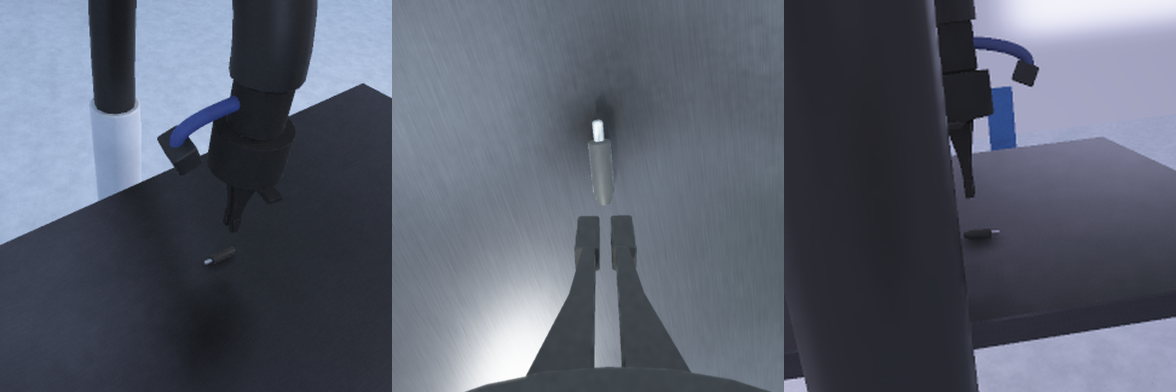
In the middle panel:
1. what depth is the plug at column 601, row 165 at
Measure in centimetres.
18.7 cm
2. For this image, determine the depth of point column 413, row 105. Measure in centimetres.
18.6 cm
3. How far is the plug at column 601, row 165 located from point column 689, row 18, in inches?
3.2 in
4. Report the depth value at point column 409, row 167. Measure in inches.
7.9 in
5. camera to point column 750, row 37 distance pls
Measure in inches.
6.8 in
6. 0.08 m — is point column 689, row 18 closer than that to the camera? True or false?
false
